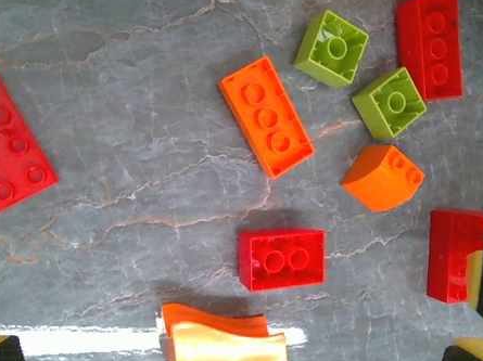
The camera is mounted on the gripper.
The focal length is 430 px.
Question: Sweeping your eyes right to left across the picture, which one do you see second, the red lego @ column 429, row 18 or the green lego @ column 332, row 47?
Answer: The green lego.

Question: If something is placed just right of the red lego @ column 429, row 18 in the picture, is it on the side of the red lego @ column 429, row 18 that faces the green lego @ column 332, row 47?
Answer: No.

